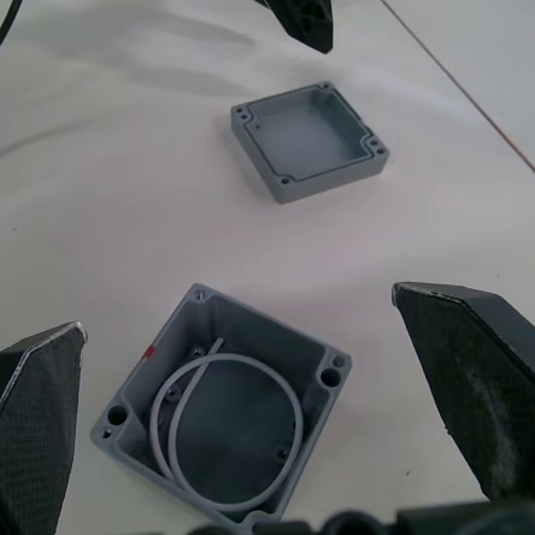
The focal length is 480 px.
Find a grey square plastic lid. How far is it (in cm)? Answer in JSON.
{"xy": [309, 145], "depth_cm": 30.2}
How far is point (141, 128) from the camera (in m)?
0.31
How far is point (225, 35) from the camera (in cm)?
36.7
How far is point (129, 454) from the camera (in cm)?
16.5
